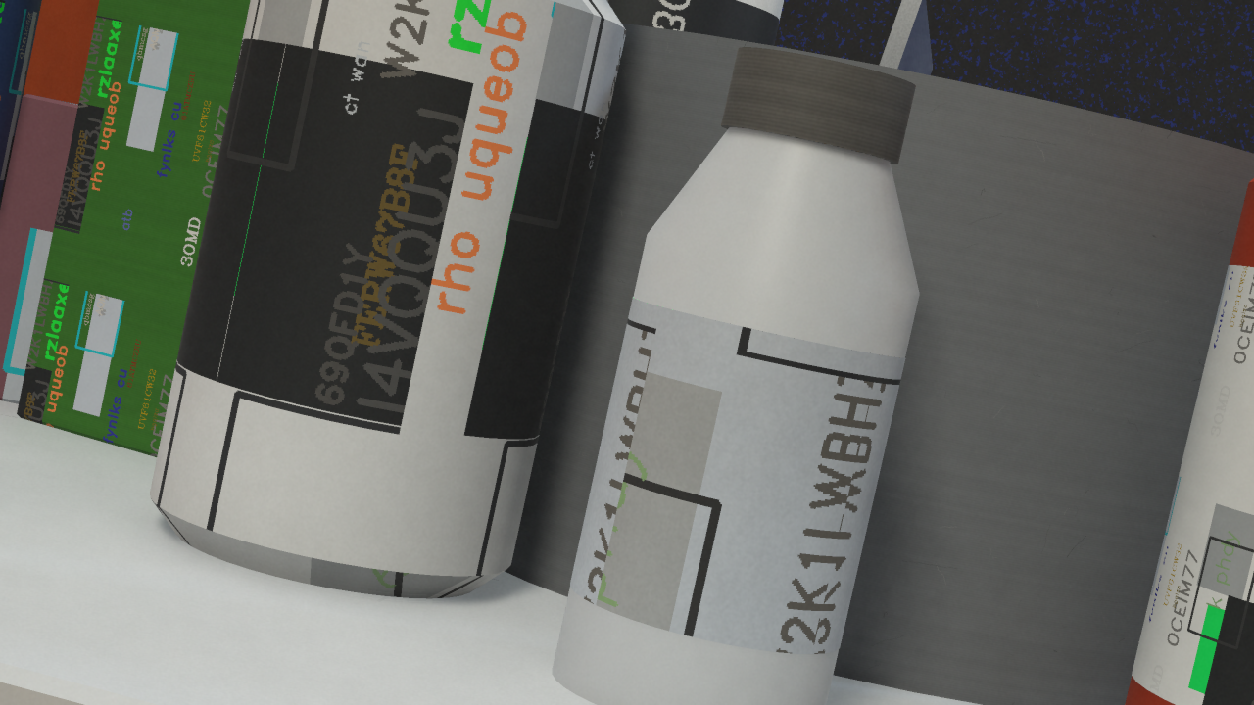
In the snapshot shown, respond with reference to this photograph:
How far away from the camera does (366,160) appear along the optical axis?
0.365 metres

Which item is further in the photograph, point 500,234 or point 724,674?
point 500,234

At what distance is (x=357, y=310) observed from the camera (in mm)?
366

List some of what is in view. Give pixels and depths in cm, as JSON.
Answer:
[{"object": "bottle", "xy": [750, 402], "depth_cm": 32.3}]

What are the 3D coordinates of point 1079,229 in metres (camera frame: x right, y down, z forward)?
(0.085, -0.023, 0.391)

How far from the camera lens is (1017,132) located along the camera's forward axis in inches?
15.25

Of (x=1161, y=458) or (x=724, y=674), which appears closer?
(x=724, y=674)

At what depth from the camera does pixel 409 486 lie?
1.220ft

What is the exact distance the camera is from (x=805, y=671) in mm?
333

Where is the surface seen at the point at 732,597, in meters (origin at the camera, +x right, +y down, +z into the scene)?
(0.016, 0.038, 0.325)

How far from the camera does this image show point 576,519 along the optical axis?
1.367 feet

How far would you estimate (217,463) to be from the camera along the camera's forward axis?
1.227 ft

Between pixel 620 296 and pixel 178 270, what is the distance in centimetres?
11.9

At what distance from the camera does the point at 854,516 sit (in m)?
0.334

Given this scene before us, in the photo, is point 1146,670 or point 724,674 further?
point 1146,670

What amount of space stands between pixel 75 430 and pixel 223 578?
0.135 m

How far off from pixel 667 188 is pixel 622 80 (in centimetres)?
2.6

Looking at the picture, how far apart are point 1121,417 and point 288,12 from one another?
6.87 inches
